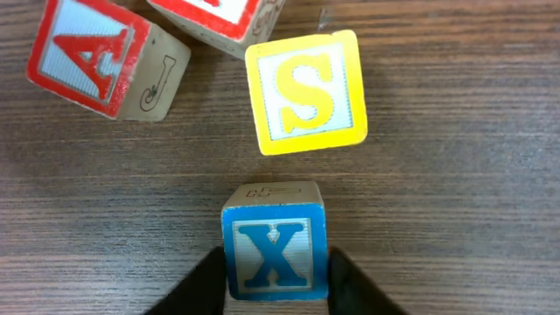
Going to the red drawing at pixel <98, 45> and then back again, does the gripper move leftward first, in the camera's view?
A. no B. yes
B
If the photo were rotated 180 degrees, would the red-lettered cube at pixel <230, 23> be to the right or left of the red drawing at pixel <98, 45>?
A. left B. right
A
